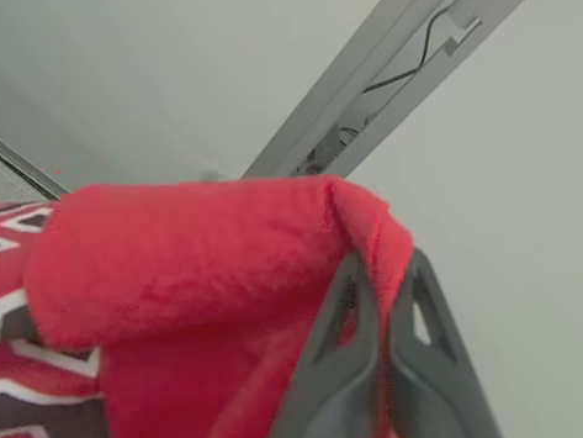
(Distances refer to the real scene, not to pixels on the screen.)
the spot at (245, 20)–the spot at (234, 8) distance - 1.2 centimetres
the spot at (481, 314) distance from lens - 53.9 centimetres
d(the spot at (570, 232), the spot at (557, 369)) - 14.8 centimetres
nearer to lens (the spot at (570, 232) / the spot at (105, 30)) - the spot at (570, 232)
sensor-to-spot at (557, 369) distance - 53.1 centimetres
lens-to-spot at (258, 48) distance - 49.1 centimetres
